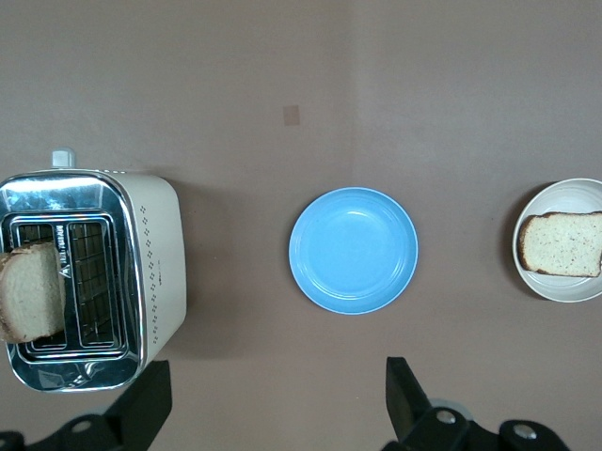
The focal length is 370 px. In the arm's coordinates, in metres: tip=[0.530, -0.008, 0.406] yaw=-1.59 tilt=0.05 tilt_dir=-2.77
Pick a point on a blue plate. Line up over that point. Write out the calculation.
Blue plate: at (354, 241)
Going straight down, the gripper lands at: (292, 236)
Offset right in the picture ~ 0.096 m
Offset up in the picture ~ -0.013 m
Picture right, in the arm's axes = (cos(yaw), sin(yaw)) = (cos(-1.59), sin(-1.59)) = (-0.019, -1.000)
Picture up, in the arm's axes = (-sin(yaw), cos(yaw)) = (1.000, -0.019)
Move = offset right * picture right + offset up * picture up = 0.096 * (-0.019, -1.000) + (-0.013) * (1.000, -0.019) = (-0.015, -0.096) m
Target = tip + move = (0.530, -0.008) + (-0.015, -0.096) = (0.515, -0.104) m
Distance to move = sqrt((-0.015)**2 + (-0.096)**2) = 0.097 m
Already lined up (within 0.02 m)? 0.097 >= 0.02, so no
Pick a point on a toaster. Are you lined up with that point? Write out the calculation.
Toaster: at (111, 223)
Going straight down, the gripper lands at: (292, 236)
Offset right in the picture ~ -0.190 m
Offset up in the picture ~ 0.043 m
Picture right, in the arm's axes = (cos(yaw), sin(yaw)) = (cos(-1.59), sin(-1.59)) = (-0.019, -1.000)
Picture up, in the arm's axes = (-sin(yaw), cos(yaw)) = (1.000, -0.019)
Move = offset right * picture right + offset up * picture up = -0.190 * (-0.019, -1.000) + 0.043 * (1.000, -0.019) = (0.047, 0.189) m
Target = tip + move = (0.530, -0.008) + (0.047, 0.189) = (0.577, 0.181) m
Distance to move = sqrt(0.047**2 + 0.189**2) = 0.195 m
Lined up (within 0.02 m)? 0.195 >= 0.02, so no
